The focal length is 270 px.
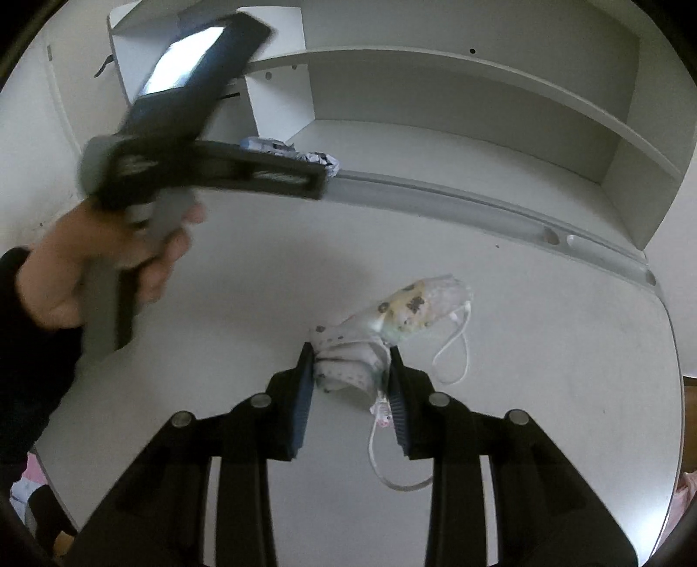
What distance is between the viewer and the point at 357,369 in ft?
0.34

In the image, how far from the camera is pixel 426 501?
9.3cm

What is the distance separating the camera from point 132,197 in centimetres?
7.9

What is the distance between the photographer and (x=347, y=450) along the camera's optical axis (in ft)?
0.37

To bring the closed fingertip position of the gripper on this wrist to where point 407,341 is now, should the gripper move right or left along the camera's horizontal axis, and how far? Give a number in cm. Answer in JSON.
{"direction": "right", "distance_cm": 3.1}

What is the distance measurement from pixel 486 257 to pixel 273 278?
0.504ft

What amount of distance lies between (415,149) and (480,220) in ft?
0.45

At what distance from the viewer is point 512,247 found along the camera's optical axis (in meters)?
0.18

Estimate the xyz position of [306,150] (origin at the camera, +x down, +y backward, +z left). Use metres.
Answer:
(-0.164, -0.291, 0.053)

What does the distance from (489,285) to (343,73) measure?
0.34m

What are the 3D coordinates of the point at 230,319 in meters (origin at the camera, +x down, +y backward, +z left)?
(0.022, -0.161, 0.078)

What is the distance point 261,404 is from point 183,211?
0.10m

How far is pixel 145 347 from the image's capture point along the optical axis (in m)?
0.15

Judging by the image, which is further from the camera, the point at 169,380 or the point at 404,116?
the point at 404,116

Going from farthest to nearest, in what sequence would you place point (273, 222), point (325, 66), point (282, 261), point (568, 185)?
point (325, 66) > point (568, 185) > point (273, 222) > point (282, 261)

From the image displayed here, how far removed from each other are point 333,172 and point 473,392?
0.20 meters

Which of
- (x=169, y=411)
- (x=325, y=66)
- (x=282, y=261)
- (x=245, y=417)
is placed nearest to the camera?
(x=245, y=417)

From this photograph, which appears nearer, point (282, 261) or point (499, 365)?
point (499, 365)

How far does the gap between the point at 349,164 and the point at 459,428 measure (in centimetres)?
26.2

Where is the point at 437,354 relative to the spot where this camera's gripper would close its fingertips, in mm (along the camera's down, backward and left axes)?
(1, -11, -48)

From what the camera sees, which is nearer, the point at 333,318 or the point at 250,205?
the point at 333,318

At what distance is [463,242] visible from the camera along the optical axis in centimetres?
18.8

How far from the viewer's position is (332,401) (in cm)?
12.9

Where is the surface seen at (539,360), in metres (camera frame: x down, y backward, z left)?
(0.045, -0.129, -0.116)

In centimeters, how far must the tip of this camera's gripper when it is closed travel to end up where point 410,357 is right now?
3.4

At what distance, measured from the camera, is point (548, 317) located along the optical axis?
0.14m

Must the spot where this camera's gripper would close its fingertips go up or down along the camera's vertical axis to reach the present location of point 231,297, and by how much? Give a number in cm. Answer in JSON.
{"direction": "up", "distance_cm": 2.9}
